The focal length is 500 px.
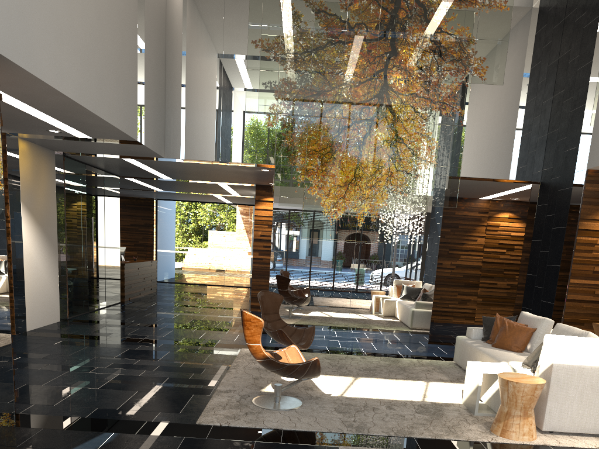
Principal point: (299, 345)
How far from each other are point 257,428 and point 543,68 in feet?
24.6

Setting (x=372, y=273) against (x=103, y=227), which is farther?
(x=103, y=227)

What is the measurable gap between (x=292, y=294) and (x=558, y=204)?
4327 mm

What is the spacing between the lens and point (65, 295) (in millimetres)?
8903

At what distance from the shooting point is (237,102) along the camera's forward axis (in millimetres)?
8033

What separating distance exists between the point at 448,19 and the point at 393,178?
2197 mm

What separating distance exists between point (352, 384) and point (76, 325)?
5.11 meters

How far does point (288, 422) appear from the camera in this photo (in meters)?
4.42

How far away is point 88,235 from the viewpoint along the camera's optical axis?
9696 mm

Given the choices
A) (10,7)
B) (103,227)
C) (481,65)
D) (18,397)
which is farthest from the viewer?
(103,227)

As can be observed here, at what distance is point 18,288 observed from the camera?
7.40m

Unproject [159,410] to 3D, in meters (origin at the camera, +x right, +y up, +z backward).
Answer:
(-1.26, -0.58, -4.56)

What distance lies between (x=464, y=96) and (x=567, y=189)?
2.03 metres

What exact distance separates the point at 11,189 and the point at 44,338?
2.13 m

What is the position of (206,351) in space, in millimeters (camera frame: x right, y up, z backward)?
(-1308, -77, -7118)

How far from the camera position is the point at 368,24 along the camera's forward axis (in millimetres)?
6967

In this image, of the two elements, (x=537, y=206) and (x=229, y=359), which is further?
(x=537, y=206)

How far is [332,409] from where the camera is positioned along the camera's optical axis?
4849 mm

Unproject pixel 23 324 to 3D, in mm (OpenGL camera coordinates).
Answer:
(-4157, 314, -7586)

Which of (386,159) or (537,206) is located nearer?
(386,159)

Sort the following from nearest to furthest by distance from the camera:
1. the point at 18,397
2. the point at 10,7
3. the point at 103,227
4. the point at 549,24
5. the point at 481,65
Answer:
1. the point at 10,7
2. the point at 18,397
3. the point at 481,65
4. the point at 549,24
5. the point at 103,227

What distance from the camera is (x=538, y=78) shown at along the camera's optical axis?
26.0 feet

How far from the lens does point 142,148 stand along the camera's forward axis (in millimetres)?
7406
